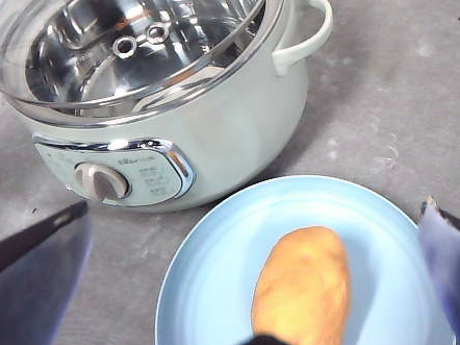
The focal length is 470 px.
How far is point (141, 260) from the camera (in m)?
0.391
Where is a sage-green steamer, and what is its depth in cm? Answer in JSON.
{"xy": [229, 109], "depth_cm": 32.8}
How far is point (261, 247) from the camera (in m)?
0.370
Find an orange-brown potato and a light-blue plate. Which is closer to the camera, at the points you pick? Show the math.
Orange-brown potato: pixel (301, 293), depth ≈ 28.5 cm
Light-blue plate: pixel (219, 293), depth ≈ 35.4 cm
Comparison: 28.5 < 35.4
Answer: orange-brown potato
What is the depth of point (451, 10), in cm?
49.5
